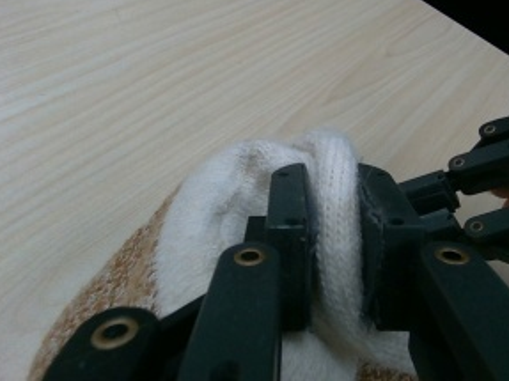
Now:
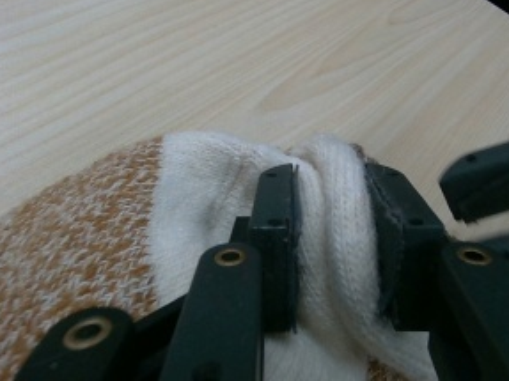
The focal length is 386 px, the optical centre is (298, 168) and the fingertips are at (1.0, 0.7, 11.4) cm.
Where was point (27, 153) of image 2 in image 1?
[100, 172]
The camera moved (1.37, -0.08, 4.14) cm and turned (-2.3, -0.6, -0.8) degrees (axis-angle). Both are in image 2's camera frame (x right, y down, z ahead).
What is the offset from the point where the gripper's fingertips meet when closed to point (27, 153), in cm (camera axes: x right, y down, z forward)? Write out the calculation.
In image 1: (100, 172)
Lens distortion: small
Corrected for the turn = (100, 172) rotated by (2.3, 0.6, 0.8) degrees = (105, 154)
Disparity in x = 105 − 27 = 78 px
Pixels from centre = 105 − 298 = -193 px
Depth = (focal length × move right − pixels from centre × move ahead) / disparity = (386 × 1.37 − (-193) × 4.14) / 78 = (528.82 − (-799.02)) / 78 = 1327.84 / 78 = 17.0 cm
Right of the camera = (x − centre x) × depth / focal length = (27 − 298) × 17.0 / 386 = -11.9 cm
Down from the camera = (y − centre y) × depth / focal length = (153 − 168) × 17.0 / 386 = -0.7 cm
Offset = (right, down, depth) − fingertips = (-11.9, -0.7, 17.0) − (1.0, 0.7, 11.4) = (-12.9, -1.4, 5.6) cm
Would closing now pinch that exact spot? no
